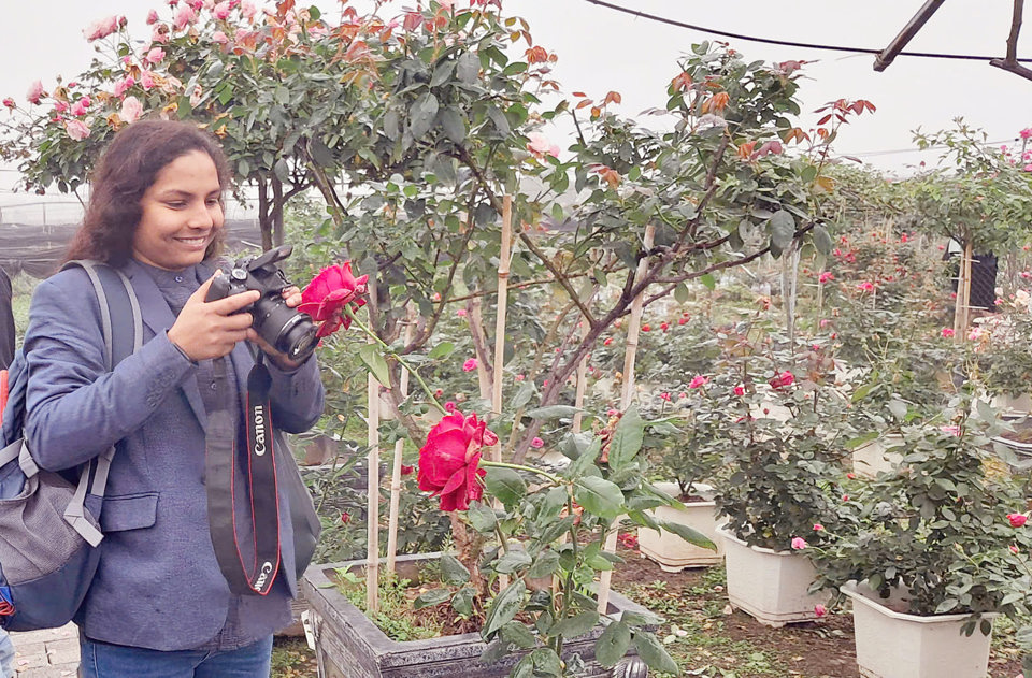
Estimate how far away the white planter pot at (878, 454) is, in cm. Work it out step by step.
Endpoints: (852, 462), (901, 441)
Real span ≈ 26.5 cm
Apparent span = √((901 − 852)² + (462 − 441)²) = 53 px
Focal length ≈ 980 px
Depth = focal length × real span ÷ apparent span = 980 × 26.5 ÷ 53 = 490.0 cm
